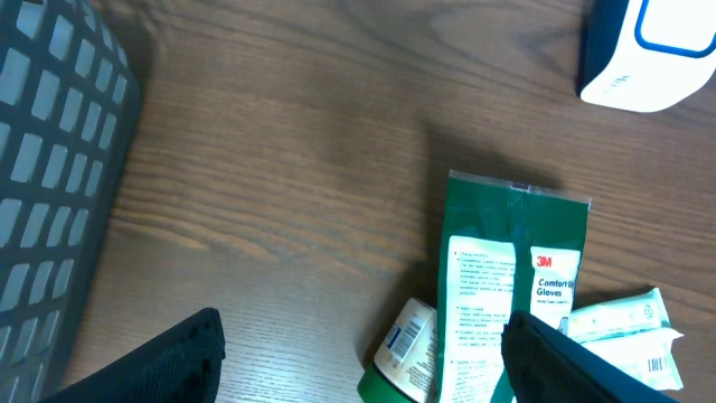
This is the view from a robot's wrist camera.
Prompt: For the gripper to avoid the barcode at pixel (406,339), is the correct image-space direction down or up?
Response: up

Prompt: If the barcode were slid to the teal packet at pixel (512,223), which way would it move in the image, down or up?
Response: up

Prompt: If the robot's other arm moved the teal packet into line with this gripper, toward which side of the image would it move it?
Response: left

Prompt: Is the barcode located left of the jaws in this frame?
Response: Nope.

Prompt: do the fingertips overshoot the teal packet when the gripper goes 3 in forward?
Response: Nope.

